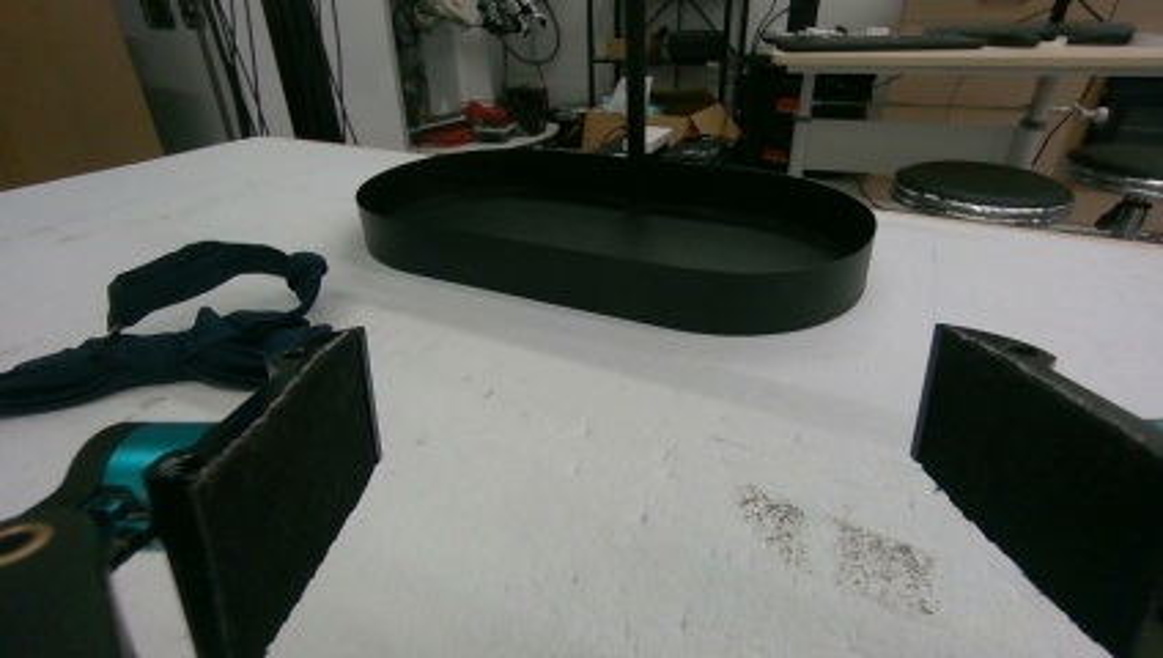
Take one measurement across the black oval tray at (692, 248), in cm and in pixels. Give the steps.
Physical size ≈ 25.0 cm
Opposite edges: (361, 213), (866, 265)
Apparent size = √((866 − 361)² + (265 − 213)²) = 508 px
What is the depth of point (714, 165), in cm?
37.6
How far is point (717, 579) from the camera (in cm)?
15.1
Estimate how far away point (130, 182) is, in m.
0.50
